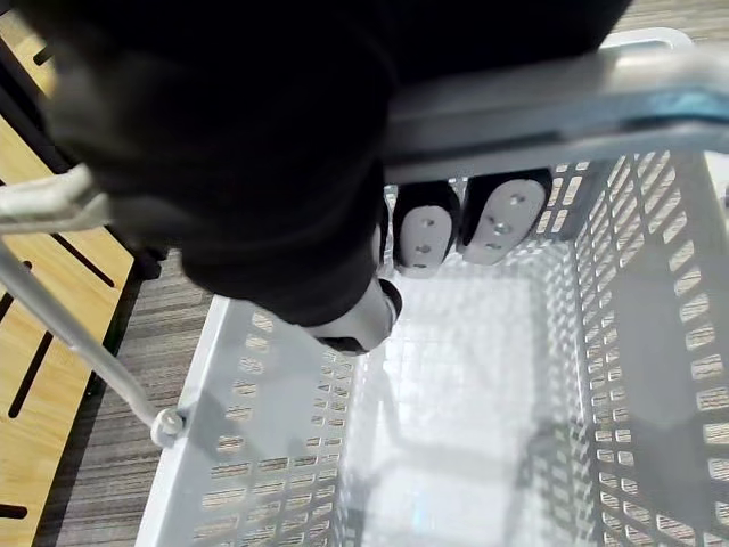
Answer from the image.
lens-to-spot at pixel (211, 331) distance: 7.5 inches
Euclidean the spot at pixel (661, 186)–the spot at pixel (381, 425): 10.4 inches
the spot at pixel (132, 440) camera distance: 26.4 inches
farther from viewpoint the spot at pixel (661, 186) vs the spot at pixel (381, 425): the spot at pixel (381, 425)
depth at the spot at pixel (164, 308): 31.7 inches
